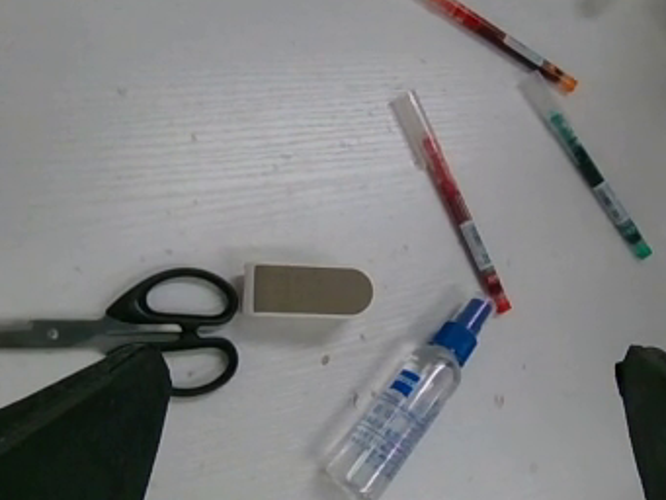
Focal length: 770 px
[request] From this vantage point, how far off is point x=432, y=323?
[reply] 44 cm
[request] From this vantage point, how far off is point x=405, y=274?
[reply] 44 cm
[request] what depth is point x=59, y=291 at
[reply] 38 cm
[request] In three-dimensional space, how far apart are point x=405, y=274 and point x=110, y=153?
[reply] 17 cm
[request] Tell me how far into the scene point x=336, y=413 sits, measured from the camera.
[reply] 41 cm
